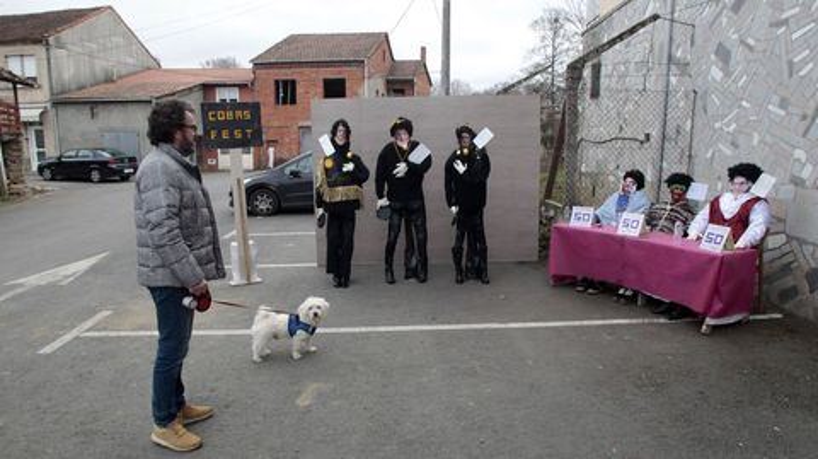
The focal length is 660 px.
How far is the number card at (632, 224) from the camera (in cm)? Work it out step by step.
Edges: (617, 225), (644, 225)
Physical size: about 27.2 cm
Size in the image = 644 - 617 = 27 px
Distance from the camera = focal length * physical size / size in the image = 660 * 27.2 / 27 = 664.9 cm
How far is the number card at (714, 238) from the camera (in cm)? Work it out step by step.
Edges: (699, 244), (733, 244)
Physical size: about 28.5 cm
Size in the image = 733 - 699 = 34 px
Distance from the camera = focal length * physical size / size in the image = 660 * 28.5 / 34 = 553.2 cm
